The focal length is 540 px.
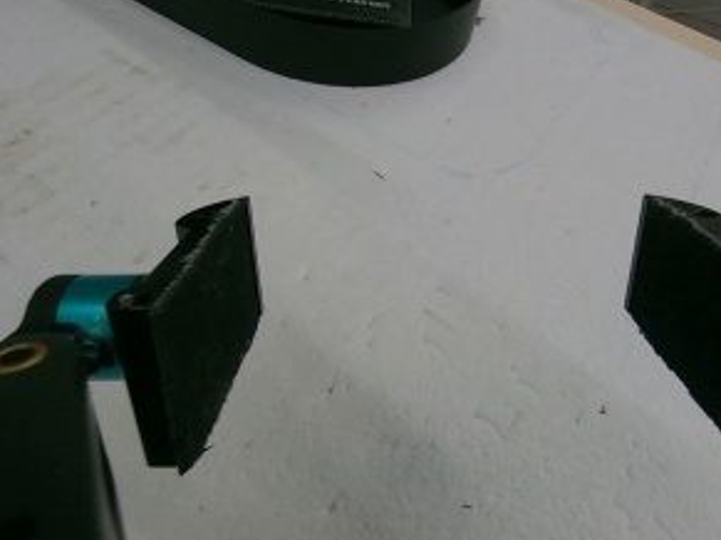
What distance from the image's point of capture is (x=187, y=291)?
0.272 ft

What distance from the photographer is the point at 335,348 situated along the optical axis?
0.172 metres

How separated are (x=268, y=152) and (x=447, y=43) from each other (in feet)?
0.347

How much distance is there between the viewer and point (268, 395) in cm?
16.1

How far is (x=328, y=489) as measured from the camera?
146mm

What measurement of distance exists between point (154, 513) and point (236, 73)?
0.188 meters

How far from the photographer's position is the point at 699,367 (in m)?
0.086

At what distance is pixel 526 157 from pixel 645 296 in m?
0.144

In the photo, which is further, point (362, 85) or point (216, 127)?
point (362, 85)

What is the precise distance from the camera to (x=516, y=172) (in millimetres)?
228

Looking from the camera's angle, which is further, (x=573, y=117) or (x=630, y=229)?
(x=573, y=117)

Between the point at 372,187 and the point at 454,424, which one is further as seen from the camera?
the point at 372,187

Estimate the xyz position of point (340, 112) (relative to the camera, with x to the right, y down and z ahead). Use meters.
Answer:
(-0.008, -0.070, 0.240)

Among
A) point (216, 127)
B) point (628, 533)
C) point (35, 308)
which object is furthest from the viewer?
point (216, 127)

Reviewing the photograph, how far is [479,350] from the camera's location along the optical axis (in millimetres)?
175

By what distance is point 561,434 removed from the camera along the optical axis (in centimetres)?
16.0

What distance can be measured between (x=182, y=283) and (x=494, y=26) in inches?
10.98

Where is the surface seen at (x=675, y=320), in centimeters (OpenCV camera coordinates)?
(5.6, 0.9, 9.2)

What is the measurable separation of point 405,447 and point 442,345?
0.118ft

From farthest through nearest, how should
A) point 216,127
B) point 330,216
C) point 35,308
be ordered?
point 216,127 > point 330,216 > point 35,308

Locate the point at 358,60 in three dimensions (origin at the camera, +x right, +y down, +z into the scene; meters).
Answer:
(-0.001, -0.094, 0.241)

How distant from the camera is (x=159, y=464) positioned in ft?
0.260

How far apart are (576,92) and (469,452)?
19.9 centimetres
